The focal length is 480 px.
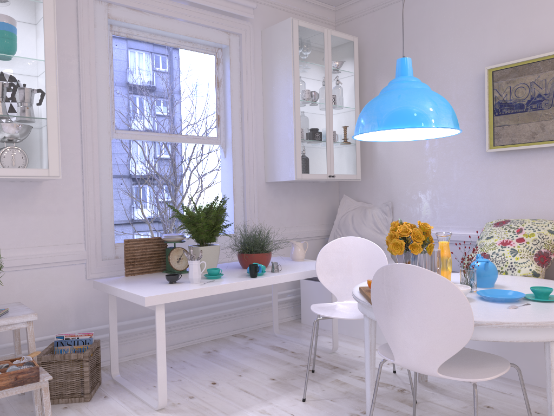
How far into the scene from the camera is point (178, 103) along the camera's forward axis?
381cm

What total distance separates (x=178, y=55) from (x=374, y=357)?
278 cm

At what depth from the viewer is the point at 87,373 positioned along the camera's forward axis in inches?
104

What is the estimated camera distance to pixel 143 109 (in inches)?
142

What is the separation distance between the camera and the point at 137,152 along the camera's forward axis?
22.8 ft

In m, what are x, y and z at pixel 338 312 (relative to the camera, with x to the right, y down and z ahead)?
(0.35, 0.59, 2.74)

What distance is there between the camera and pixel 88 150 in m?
3.20

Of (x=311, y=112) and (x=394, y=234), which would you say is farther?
(x=311, y=112)

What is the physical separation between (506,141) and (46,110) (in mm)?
3040

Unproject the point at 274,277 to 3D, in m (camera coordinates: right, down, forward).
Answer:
(-0.02, 0.42, 2.93)

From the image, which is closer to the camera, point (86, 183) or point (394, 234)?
point (394, 234)

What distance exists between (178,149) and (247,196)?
363 cm

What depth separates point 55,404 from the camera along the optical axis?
262cm

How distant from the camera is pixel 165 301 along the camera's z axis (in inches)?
96.8

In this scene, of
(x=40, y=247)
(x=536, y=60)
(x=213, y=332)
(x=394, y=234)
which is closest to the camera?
(x=394, y=234)

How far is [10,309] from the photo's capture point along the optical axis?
257cm

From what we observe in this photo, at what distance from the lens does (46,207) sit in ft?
9.97

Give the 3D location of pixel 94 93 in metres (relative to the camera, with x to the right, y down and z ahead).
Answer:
(-1.23, -0.77, 3.23)

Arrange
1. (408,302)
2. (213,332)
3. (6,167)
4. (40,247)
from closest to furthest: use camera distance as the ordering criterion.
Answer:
1. (408,302)
2. (6,167)
3. (40,247)
4. (213,332)

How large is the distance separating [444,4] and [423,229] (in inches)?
95.7

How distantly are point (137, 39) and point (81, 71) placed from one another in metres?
0.60

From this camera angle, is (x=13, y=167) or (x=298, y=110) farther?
(x=298, y=110)

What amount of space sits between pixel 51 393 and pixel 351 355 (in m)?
1.87
